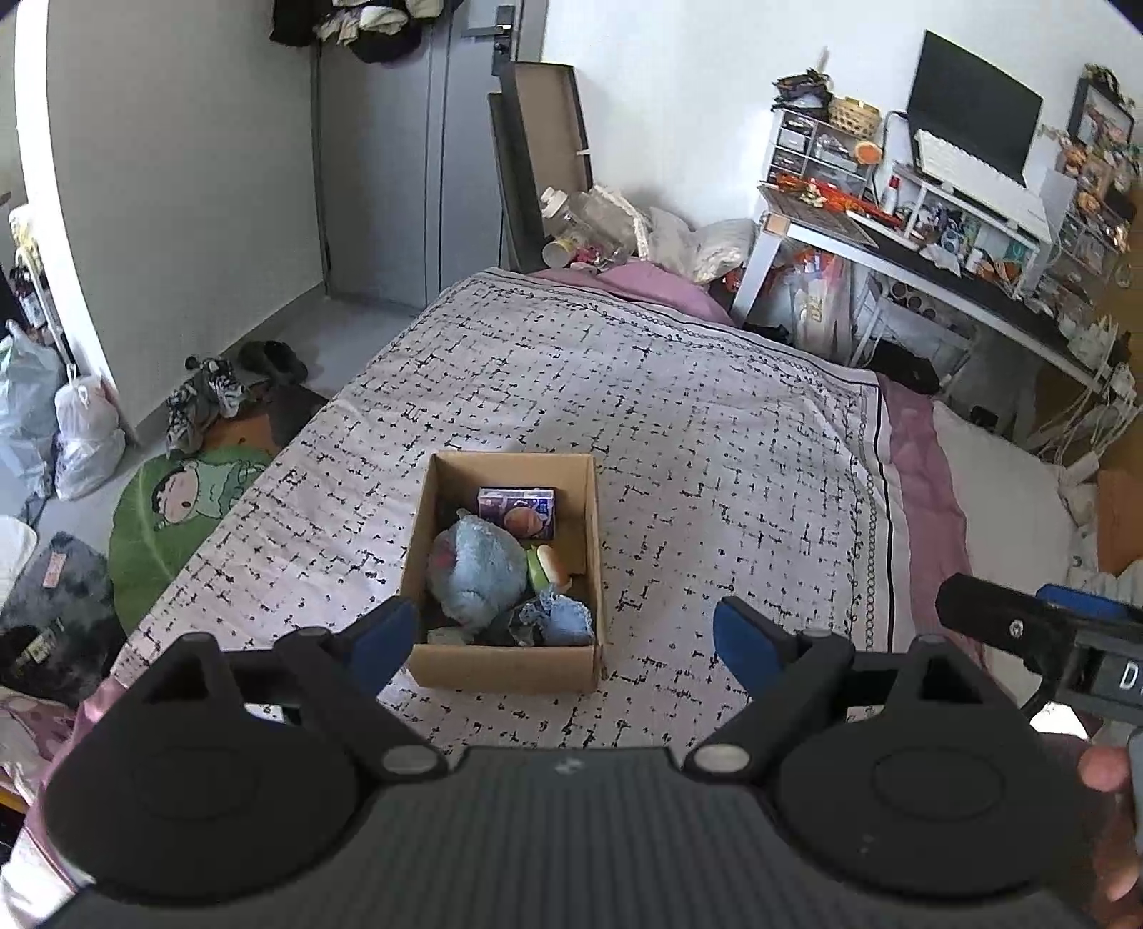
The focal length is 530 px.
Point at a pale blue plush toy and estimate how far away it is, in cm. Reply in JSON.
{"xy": [478, 569], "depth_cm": 41.8}
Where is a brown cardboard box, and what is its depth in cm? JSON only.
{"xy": [454, 479], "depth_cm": 49.9}
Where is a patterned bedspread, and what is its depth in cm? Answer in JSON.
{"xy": [748, 475], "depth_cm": 61.1}
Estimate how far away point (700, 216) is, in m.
1.191
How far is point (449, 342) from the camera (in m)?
0.755
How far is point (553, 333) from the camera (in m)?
0.796
